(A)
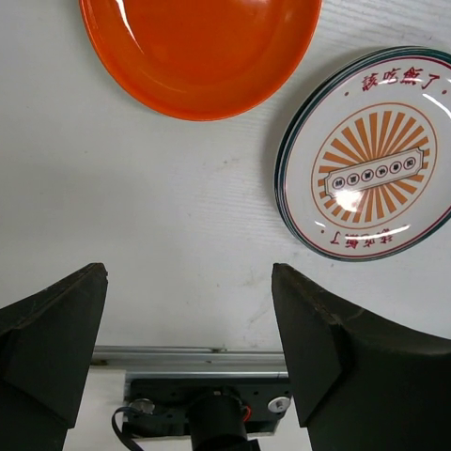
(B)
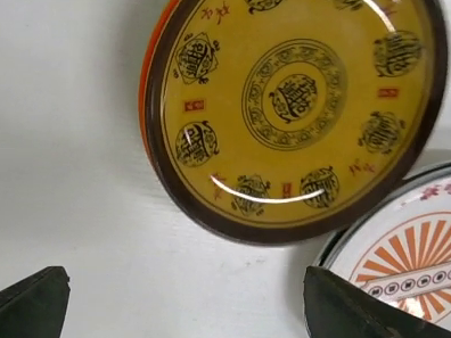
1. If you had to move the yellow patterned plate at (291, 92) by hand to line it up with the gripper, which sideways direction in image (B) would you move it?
left
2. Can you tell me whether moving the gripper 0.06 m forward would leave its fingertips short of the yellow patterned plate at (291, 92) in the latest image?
yes
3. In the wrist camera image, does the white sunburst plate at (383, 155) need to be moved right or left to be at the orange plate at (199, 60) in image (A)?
left
